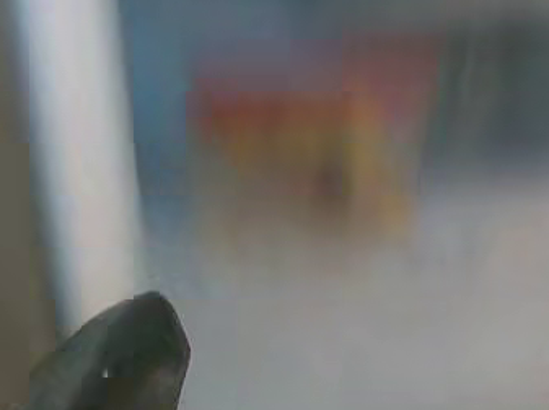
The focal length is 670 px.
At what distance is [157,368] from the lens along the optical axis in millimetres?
86

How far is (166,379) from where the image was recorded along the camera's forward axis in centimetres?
9.0

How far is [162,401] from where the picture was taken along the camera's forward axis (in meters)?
0.088

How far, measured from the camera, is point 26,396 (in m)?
0.071

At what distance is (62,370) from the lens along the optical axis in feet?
0.243
